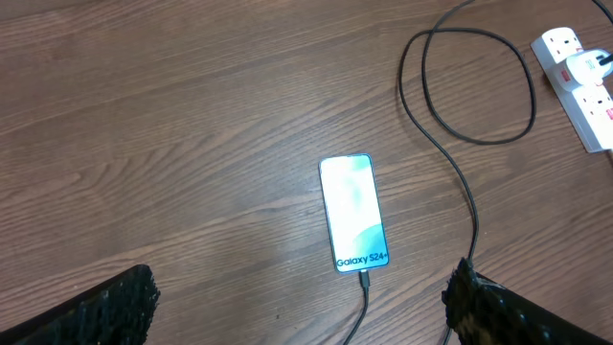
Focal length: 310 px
The phone at pixel (358, 241), left or right of the fingertips, and how much? 0.070 metres right.
Forward gap along the approach axis between gripper tips and the phone at pixel (358, 241)? Approximately 0.272 metres.
